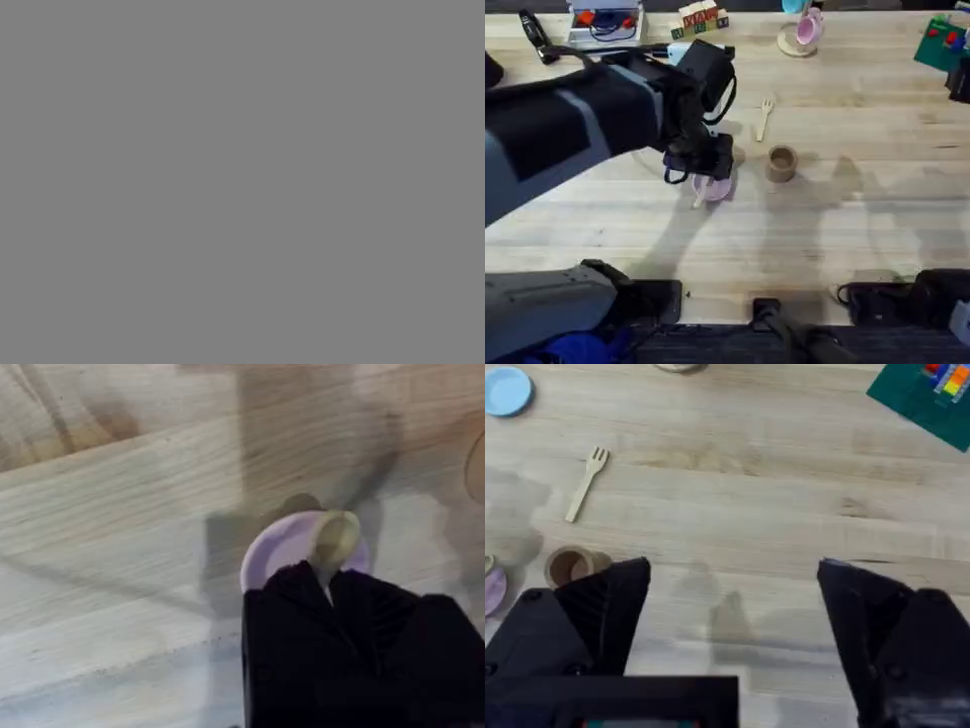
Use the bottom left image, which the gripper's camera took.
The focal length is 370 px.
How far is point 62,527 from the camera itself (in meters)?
0.197

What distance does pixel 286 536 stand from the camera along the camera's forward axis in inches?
8.27

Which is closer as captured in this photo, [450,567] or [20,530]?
[20,530]

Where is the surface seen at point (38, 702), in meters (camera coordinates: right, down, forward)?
(-0.139, 0.107, 0.248)

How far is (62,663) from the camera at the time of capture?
0.777 ft

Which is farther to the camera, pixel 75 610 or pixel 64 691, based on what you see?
pixel 64 691

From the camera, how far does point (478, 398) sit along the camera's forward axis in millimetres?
202

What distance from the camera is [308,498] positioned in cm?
21.2

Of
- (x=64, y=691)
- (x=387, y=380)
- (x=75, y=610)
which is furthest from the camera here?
(x=64, y=691)

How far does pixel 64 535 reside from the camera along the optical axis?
0.200 meters

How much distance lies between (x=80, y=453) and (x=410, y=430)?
0.575 ft

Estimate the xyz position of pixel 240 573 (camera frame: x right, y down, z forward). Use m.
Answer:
(-0.001, 0.016, 0.215)

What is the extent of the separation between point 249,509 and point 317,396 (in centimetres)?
6.9

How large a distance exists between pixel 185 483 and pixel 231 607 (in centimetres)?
8.6

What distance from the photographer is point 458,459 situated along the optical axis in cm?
21.5

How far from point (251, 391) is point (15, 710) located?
0.255 meters

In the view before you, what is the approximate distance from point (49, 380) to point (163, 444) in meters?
0.057

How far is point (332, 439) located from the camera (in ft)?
0.654

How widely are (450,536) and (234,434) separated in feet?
0.508

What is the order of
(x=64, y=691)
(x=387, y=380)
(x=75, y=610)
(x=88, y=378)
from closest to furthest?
(x=88, y=378), (x=387, y=380), (x=75, y=610), (x=64, y=691)

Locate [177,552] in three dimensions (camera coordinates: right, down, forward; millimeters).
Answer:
(-38, 4, 214)

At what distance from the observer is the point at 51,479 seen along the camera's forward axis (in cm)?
18.6

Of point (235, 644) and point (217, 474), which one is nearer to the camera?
point (217, 474)
